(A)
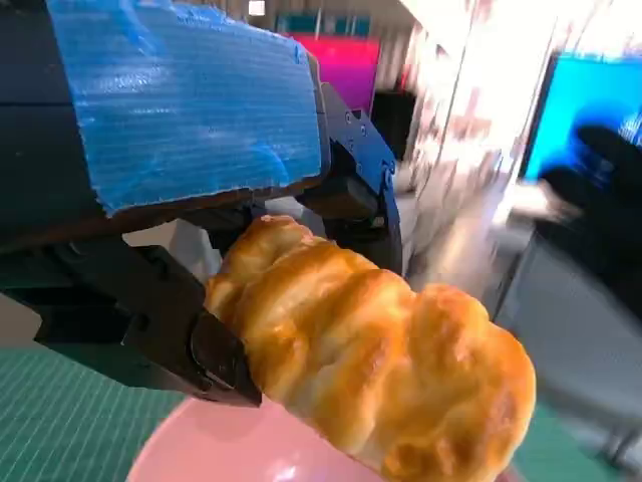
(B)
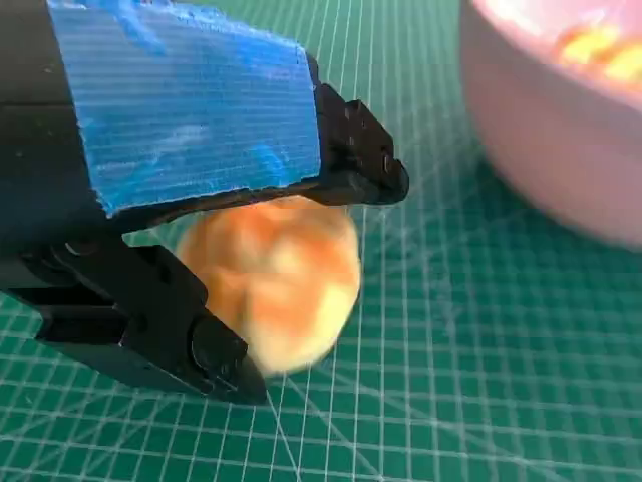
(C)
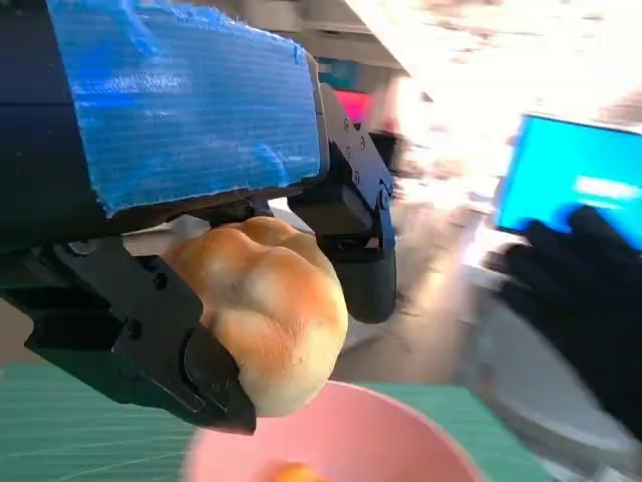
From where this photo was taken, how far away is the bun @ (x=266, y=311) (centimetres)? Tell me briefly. Maybe 11.4cm.
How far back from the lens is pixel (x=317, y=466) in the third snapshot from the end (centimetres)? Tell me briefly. Around 27.2cm.
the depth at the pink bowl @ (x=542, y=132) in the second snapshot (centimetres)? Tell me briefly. 12.1cm or so.
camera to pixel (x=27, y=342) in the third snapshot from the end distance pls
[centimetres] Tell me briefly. 37.9cm from the camera.
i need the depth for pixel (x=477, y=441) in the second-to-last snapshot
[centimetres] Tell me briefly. Maybe 13.5cm.
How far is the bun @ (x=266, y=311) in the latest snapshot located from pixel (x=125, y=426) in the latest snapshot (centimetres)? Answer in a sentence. The distance is about 33.9cm.
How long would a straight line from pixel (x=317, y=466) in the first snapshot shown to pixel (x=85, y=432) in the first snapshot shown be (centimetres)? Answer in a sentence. My estimate is 17.7cm.
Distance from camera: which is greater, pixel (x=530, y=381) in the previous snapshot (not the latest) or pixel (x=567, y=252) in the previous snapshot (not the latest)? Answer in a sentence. That's pixel (x=567, y=252) in the previous snapshot (not the latest).
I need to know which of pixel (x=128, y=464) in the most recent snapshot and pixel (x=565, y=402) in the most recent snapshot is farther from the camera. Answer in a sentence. It would be pixel (x=565, y=402) in the most recent snapshot.
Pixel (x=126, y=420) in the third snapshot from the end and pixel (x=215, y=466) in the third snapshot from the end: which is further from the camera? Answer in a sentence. Pixel (x=126, y=420) in the third snapshot from the end is the more distant one.
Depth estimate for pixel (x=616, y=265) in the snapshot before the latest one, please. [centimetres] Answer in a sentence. It's roughly 17.2cm from the lens.
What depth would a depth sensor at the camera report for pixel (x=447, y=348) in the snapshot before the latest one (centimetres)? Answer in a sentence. The depth is 15.4cm.
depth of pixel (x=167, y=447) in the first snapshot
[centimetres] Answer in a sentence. It's about 20.3cm away.
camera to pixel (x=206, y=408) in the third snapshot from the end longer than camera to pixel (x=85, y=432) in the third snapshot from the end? No.
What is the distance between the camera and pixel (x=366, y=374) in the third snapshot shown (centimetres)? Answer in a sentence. Its depth is about 165.3cm.
